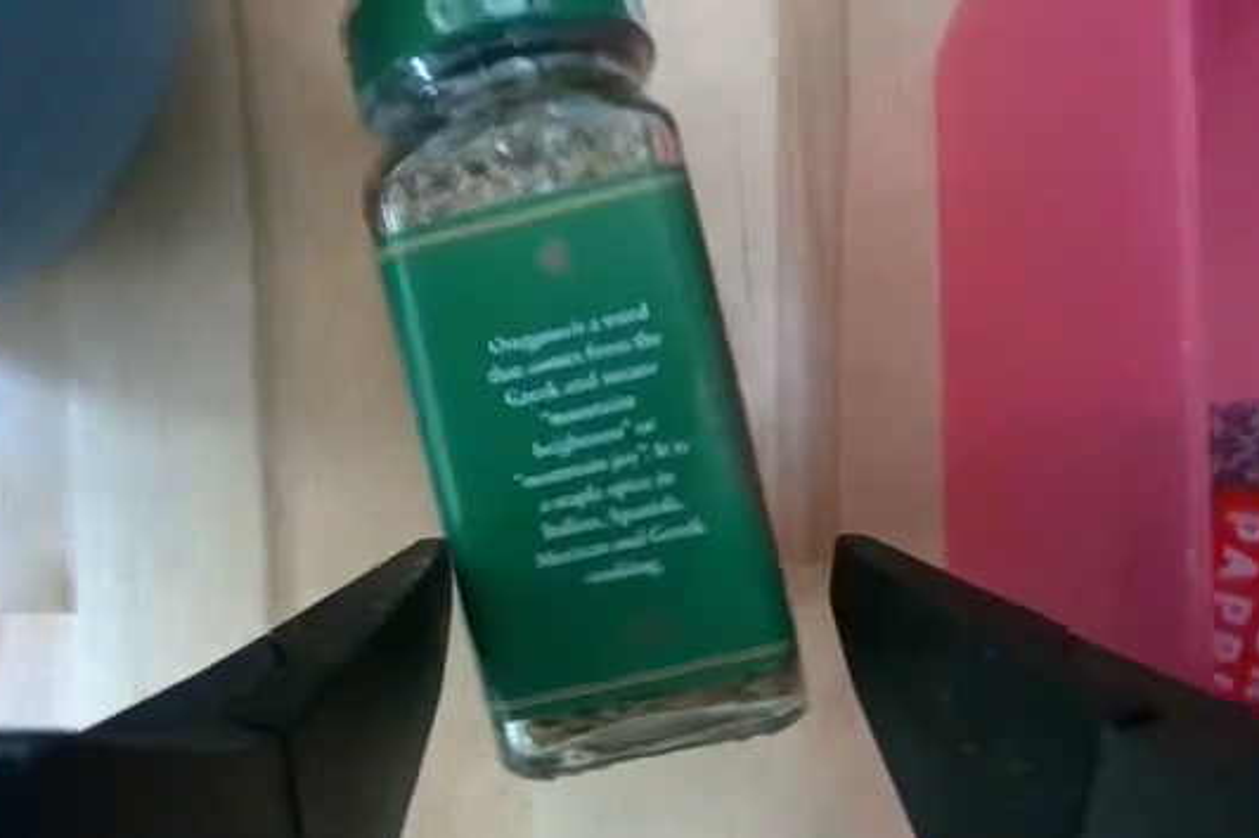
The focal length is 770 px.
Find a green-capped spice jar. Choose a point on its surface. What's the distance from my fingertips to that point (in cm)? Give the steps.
Where the fingertips would meet: pixel (647, 567), depth ≈ 11.0 cm
Green-capped spice jar: pixel (583, 403), depth ≈ 8.7 cm
Ahead = object depth - fingertip depth = 8.7 - 11.0 = -2.3 cm
Right of the fingertips ≈ -0.9 cm
Down from the fingertips ≈ -2.2 cm
Distance = sqrt(ahead^2 + right^2 + down^2) = sqrt((-2.3)^2 + (-0.9)^2 + (-2.2)^2) = 3.3 cm
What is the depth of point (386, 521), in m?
0.136
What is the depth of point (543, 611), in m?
0.089
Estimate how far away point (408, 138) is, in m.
0.089
